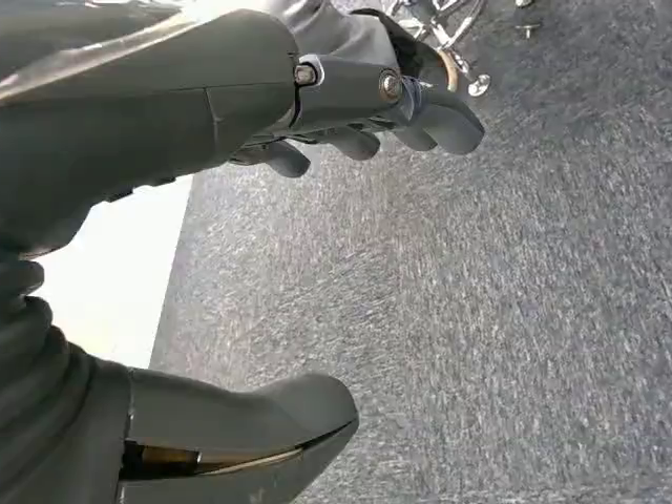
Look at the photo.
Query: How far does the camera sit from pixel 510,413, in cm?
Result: Approximately 60 cm.
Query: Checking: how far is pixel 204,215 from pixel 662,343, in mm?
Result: Approximately 1427 mm.
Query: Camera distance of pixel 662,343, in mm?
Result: Approximately 503 mm.
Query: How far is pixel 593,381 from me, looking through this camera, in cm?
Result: Approximately 54 cm.
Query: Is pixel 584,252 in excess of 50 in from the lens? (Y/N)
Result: N.
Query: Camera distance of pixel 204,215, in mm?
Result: Approximately 1626 mm.
